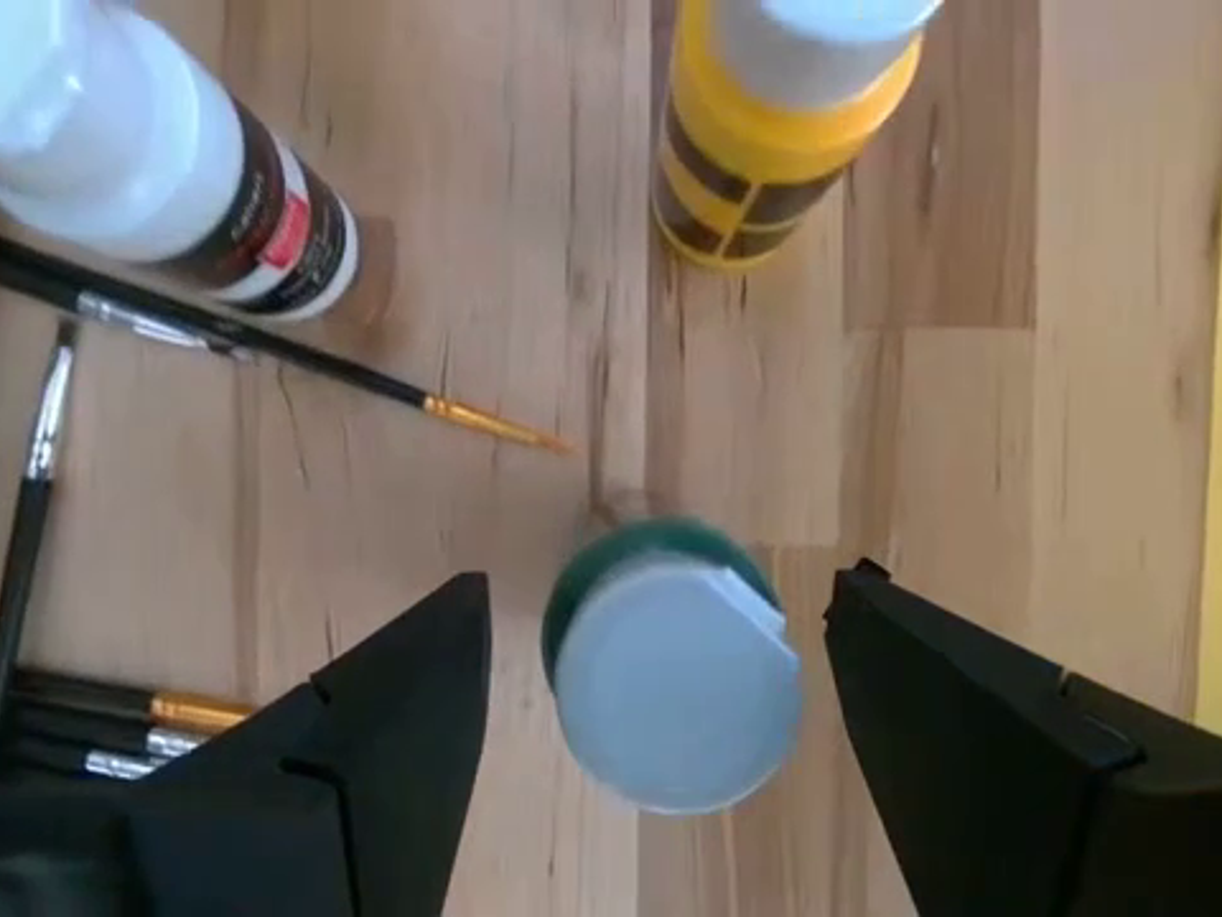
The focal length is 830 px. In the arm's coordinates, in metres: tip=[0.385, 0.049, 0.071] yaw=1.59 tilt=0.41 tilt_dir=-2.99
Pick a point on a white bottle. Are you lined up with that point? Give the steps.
White bottle: at (123, 154)
Spot straight below the gripper: (675, 601)
Error right in the image ≈ -0.071 m
Error up in the image ≈ 0.057 m
Image right, in the arm's axes = (cos(yaw), sin(yaw)) = (cos(1.59), sin(1.59)) = (-0.019, 1.000)
Image up, in the arm's axes = (-sin(yaw), cos(yaw)) = (-1.000, -0.019)
Move = error right × image right + error up × image up = -0.071 × (-0.019, 1.000) + 0.057 × (-1.000, -0.019) = (-0.056, -0.072) m
Target = tip + move = (0.385, 0.049) + (-0.056, -0.072) = (0.329, -0.023) m
Length of the move = √((-0.056)² + (-0.072)²) = 0.091 m
Lined up (within 0.02 m)? 0.091 ≥ 0.02, so no
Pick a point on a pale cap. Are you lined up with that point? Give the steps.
Pale cap: at (673, 686)
Spot straight below the gripper: (675, 601)
Error right in the image ≈ 0.000 m
Error up in the image ≈ -0.010 m
Image right, in the arm's axes = (cos(yaw), sin(yaw)) = (cos(1.59), sin(1.59)) = (-0.019, 1.000)
Image up, in the arm's axes = (-sin(yaw), cos(yaw)) = (-1.000, -0.019)
Move = error right × image right + error up × image up = 0.000 × (-0.019, 1.000) + (-0.010) × (-1.000, -0.019) = (0.010, 0.000) m
Target = tip + move = (0.385, 0.049) + (0.010, 0.000) = (0.395, 0.049) m
Length of the move = √(0.010² + 0.000²) = 0.010 m
Lined up (within 0.02 m)? 0.010 < 0.02, so yes
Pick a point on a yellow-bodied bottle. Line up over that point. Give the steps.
Yellow-bodied bottle: at (770, 138)
Spot straight below the gripper: (675, 601)
Error right in the image ≈ 0.013 m
Error up in the image ≈ 0.063 m
Image right, in the arm's axes = (cos(yaw), sin(yaw)) = (cos(1.59), sin(1.59)) = (-0.019, 1.000)
Image up, in the arm's axes = (-sin(yaw), cos(yaw)) = (-1.000, -0.019)
Move = error right × image right + error up × image up = 0.013 × (-0.019, 1.000) + 0.063 × (-1.000, -0.019) = (-0.063, 0.012) m
Target = tip + move = (0.385, 0.049) + (-0.063, 0.012) = (0.322, 0.061) m
Length of the move = √((-0.063)² + 0.012²) = 0.064 m
Lined up to begin with (within 0.02 m)? 0.064 ≥ 0.02, so no
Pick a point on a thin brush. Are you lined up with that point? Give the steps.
Thin brush: at (276, 360)
Spot straight below the gripper: (675, 601)
Error right in the image ≈ -0.088 m
Error up in the image ≈ 0.044 m
Image right, in the arm's axes = (cos(yaw), sin(yaw)) = (cos(1.59), sin(1.59)) = (-0.019, 1.000)
Image up, in the arm's axes = (-sin(yaw), cos(yaw)) = (-1.000, -0.019)
Move = error right × image right + error up × image up = -0.088 × (-0.019, 1.000) + 0.044 × (-1.000, -0.019) = (-0.042, -0.089) m
Target = tip + move = (0.385, 0.049) + (-0.042, -0.089) = (0.343, -0.040) m
Length of the move = √((-0.042)² + (-0.089)²) = 0.098 m
Lined up (within 0.02 m)? 0.098 ≥ 0.02, so no
